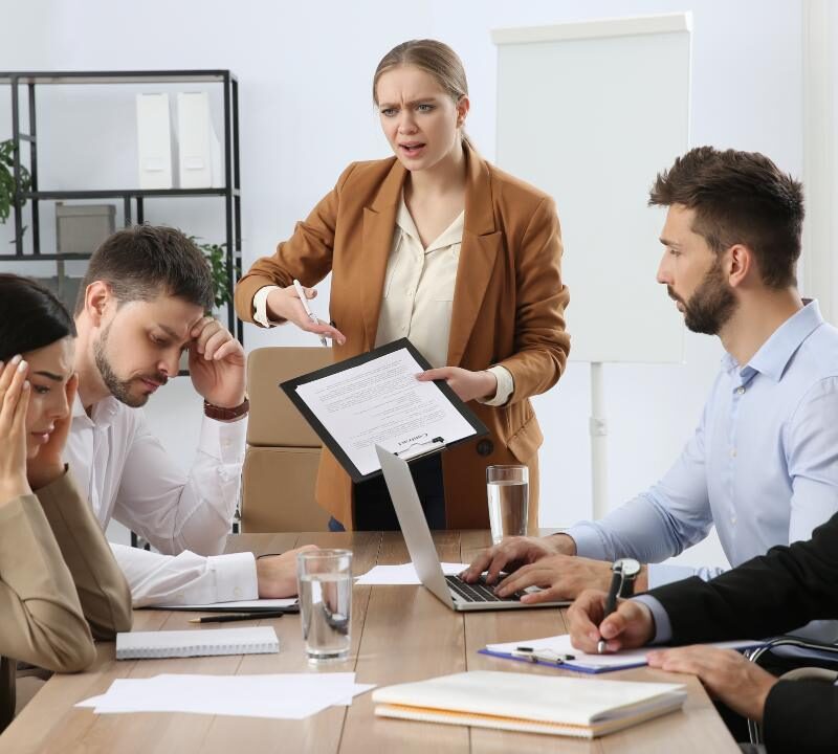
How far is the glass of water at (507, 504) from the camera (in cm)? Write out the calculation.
Edges: (498, 464), (500, 541)
Actual size ≈ 11.5 cm
Apparent size = √((500 - 498)² + (541 - 464)²) = 77 px
Focal length ≈ 2120 px
Depth = focal length · actual size / apparent size = 2120 · 11.5 / 77 = 316.6 cm
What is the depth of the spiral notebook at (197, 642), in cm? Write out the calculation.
Edges: (116, 646), (278, 639)
Actual size ≈ 20.5 cm
Apparent size = √((278 - 116)² + (646 - 639)²) = 162 px
Depth = focal length · actual size / apparent size = 2120 · 20.5 / 162 = 268.3 cm
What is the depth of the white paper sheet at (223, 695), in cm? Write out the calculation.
Edges: (88, 699), (357, 695)
Actual size ≈ 31.9 cm
Apparent size = √((357 - 88)² + (699 - 695)²) = 269 px
Depth = focal length · actual size / apparent size = 2120 · 31.9 / 269 = 251.4 cm
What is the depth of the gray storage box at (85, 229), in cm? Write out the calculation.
Edges: (55, 229), (116, 229)
Actual size ≈ 15.9 cm
Apparent size = 116 - 55 = 61 px
Depth = focal length · actual size / apparent size = 2120 · 15.9 / 61 = 552.6 cm
